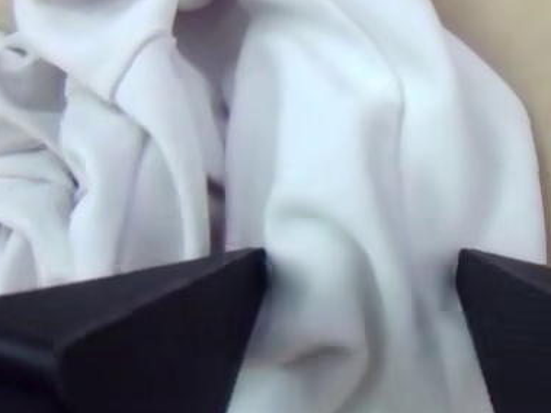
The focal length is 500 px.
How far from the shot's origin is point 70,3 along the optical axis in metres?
0.144

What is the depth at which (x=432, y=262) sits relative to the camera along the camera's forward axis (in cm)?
11.2

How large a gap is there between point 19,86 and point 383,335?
16.4 cm

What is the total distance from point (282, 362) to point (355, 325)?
22 mm

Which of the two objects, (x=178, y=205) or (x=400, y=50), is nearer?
(x=400, y=50)

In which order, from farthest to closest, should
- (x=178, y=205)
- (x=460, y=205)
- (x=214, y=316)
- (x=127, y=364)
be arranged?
(x=178, y=205) → (x=460, y=205) → (x=214, y=316) → (x=127, y=364)

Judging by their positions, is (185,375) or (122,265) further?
(122,265)

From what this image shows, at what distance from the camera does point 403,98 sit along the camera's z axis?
11.0cm

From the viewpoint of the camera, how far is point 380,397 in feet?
0.389

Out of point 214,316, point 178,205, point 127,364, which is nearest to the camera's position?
point 127,364

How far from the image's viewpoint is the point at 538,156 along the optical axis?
124 mm

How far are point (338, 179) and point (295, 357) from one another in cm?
4.4

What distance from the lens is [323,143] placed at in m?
0.113

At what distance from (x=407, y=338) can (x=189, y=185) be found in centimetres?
6.7

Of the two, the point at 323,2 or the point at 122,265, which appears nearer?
the point at 323,2

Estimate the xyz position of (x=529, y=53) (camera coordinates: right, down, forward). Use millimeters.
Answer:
(74, -44, 129)

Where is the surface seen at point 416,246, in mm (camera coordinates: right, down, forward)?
(32, 10, 112)

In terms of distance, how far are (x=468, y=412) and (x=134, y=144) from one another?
0.115m

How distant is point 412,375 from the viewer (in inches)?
4.52

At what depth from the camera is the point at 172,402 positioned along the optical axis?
72mm

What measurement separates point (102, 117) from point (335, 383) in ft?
0.320

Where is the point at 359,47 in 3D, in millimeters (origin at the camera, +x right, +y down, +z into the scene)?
(20, -38, 114)

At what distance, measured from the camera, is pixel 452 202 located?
10.9 centimetres
